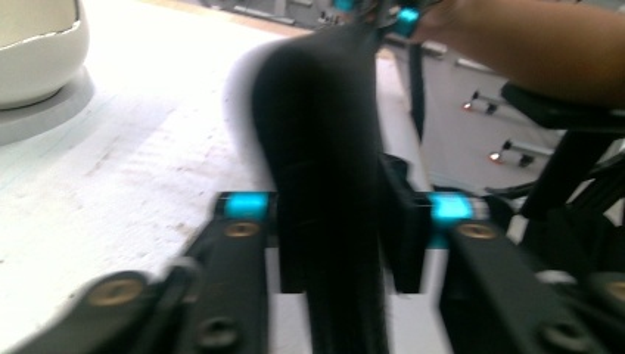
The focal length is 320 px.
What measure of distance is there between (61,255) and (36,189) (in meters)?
0.061

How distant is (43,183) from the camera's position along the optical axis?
0.697ft

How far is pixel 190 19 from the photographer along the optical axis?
0.492 metres

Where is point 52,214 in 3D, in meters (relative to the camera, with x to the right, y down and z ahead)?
(-0.161, 0.023, 0.196)

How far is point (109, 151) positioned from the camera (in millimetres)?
247

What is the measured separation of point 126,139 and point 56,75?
2.47 inches

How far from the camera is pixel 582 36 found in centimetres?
28.3

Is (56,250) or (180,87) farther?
(180,87)

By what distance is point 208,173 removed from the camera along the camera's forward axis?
0.816ft

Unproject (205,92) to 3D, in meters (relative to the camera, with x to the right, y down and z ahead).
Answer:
(-0.113, -0.090, 0.338)

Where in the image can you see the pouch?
(325, 170)

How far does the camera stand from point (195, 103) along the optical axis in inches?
12.53

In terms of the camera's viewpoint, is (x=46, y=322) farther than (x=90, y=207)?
No

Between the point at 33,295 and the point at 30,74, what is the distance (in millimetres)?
151

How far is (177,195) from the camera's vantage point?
0.226 metres

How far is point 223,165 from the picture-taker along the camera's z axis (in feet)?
0.848

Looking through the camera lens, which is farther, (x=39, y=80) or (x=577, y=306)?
(x=39, y=80)

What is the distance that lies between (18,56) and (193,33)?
0.280m
